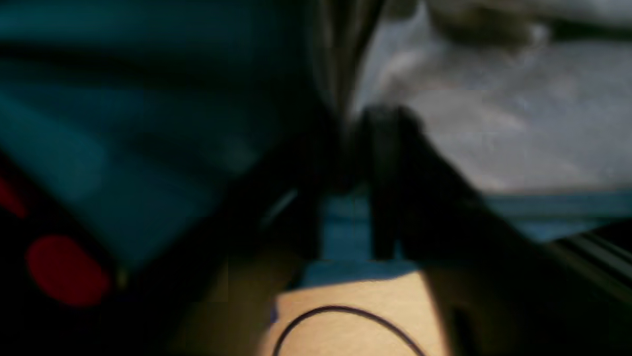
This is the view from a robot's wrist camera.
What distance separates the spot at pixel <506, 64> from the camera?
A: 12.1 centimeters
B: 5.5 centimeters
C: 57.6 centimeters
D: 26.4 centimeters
A

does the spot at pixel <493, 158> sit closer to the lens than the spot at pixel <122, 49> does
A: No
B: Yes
A

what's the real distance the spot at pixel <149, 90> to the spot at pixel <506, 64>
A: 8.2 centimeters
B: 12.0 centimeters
B

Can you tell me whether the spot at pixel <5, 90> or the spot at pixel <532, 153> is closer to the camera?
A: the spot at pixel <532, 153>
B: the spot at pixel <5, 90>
B

